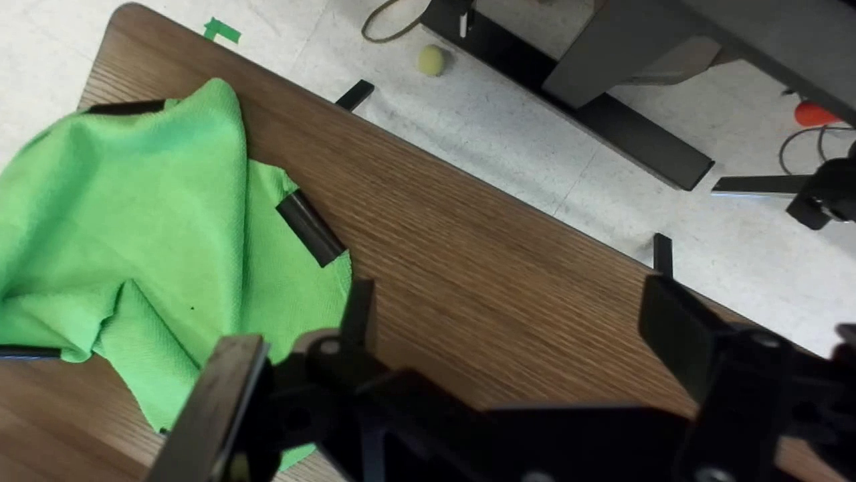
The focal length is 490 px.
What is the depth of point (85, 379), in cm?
34.6
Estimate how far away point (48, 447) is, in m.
0.36
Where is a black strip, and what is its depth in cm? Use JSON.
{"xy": [298, 213], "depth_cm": 30.2}
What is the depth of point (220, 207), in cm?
29.5
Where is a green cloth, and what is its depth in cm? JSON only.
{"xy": [156, 260], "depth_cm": 31.3}
